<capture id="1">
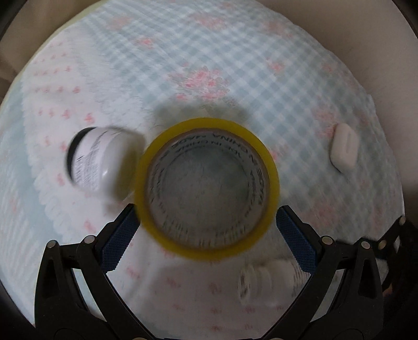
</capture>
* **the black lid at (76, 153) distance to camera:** 8.5 cm.
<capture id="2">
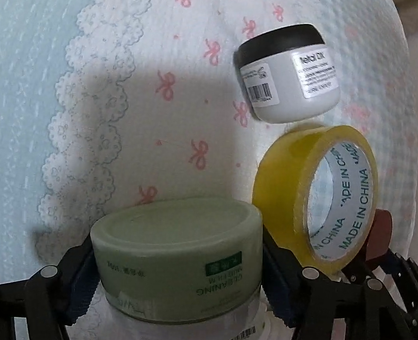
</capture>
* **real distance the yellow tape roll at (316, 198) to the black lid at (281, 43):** 11.8 cm.
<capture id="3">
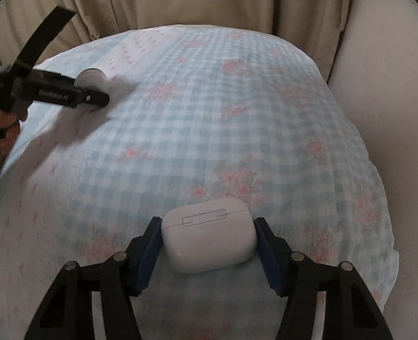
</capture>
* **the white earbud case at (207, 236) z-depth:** 9.7 cm.
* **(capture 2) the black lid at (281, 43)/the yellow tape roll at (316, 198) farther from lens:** The yellow tape roll.
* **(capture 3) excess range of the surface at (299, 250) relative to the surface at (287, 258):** 3.0 cm.
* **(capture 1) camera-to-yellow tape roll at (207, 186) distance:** 13.0 cm.
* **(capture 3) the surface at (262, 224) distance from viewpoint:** 10.4 cm.
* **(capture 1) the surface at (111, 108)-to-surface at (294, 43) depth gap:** 4.1 cm.
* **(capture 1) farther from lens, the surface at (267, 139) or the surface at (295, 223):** The surface at (267, 139).
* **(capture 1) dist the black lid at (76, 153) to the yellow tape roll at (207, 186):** 10.6 cm.
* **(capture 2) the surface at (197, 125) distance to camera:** 12.9 cm.
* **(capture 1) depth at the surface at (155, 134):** 13.3 cm.
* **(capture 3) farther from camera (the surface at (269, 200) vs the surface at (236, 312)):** The surface at (269, 200).
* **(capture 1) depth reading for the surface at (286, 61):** 16.2 cm.
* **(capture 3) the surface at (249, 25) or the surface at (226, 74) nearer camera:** The surface at (226, 74).
